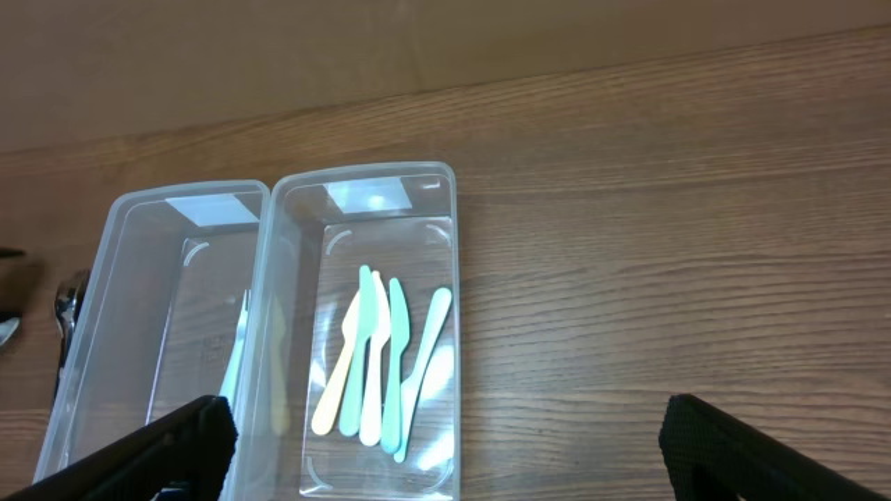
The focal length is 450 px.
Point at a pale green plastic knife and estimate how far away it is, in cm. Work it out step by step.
Location: (400, 331)
Edge pixels: (392, 453), (401, 289)
Span in pixels = √((401 - 392)² + (453 - 289)²) = 164 px
Physical span ≈ 16.1 cm
Depth = focal length · physical span / span in pixels = 450 · 16.1 / 164 = 44.2 cm
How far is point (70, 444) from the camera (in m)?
0.409
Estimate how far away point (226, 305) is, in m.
0.525
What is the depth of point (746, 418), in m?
0.398
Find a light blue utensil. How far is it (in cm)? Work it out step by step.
Location: (351, 409)
Edge pixels: (349, 436), (371, 273)
Span in pixels = √((371 - 349)² + (436 - 273)²) = 164 px
Physical span ≈ 16.7 cm
Depth = focal length · physical span / span in pixels = 450 · 16.7 / 164 = 45.8 cm
